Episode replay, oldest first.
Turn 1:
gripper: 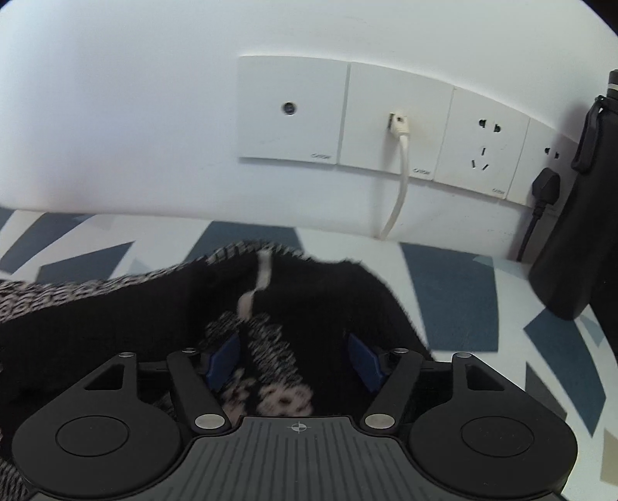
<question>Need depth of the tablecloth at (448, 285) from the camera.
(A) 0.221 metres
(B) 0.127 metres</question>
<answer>(A) 0.221 metres</answer>
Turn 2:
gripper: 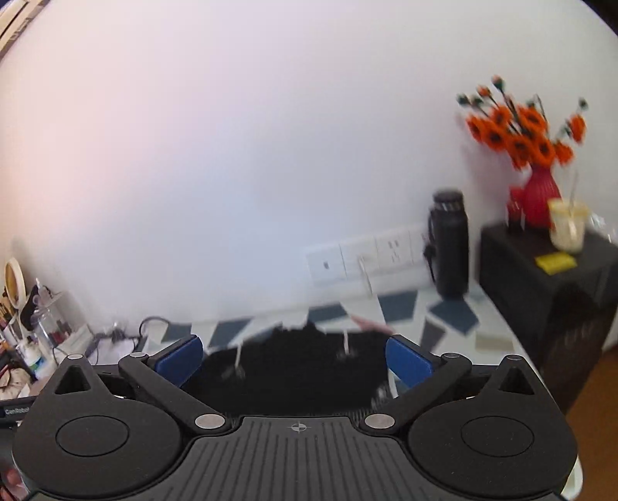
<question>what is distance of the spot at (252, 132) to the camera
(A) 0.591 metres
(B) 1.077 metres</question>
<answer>(A) 0.591 metres</answer>
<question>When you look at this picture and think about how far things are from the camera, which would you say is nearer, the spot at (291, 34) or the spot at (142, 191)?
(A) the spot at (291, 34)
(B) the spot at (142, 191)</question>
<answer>(A) the spot at (291, 34)</answer>
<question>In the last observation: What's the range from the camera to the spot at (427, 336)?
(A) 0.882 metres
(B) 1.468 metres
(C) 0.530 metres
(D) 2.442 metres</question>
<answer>(C) 0.530 metres</answer>
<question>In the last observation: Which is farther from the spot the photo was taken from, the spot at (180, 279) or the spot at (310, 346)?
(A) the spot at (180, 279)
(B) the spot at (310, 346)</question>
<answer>(A) the spot at (180, 279)</answer>
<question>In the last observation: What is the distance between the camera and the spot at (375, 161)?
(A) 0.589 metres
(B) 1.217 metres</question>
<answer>(A) 0.589 metres</answer>
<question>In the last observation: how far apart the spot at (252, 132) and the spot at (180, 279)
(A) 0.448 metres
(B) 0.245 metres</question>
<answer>(A) 0.448 metres</answer>
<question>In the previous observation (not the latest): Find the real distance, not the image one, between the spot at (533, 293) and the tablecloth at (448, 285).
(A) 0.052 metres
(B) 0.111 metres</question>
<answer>(B) 0.111 metres</answer>
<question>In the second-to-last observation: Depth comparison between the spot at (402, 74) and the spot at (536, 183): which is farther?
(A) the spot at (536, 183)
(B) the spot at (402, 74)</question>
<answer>(A) the spot at (536, 183)</answer>
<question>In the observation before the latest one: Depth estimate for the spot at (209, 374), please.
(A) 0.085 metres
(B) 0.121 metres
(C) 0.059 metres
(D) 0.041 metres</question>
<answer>(A) 0.085 metres</answer>
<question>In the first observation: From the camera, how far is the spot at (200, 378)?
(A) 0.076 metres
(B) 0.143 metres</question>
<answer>(A) 0.076 metres</answer>
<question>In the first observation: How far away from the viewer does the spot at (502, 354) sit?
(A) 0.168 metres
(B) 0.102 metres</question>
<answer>(A) 0.168 metres</answer>
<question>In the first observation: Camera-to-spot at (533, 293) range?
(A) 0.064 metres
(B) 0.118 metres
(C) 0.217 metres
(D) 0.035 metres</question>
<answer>(C) 0.217 metres</answer>
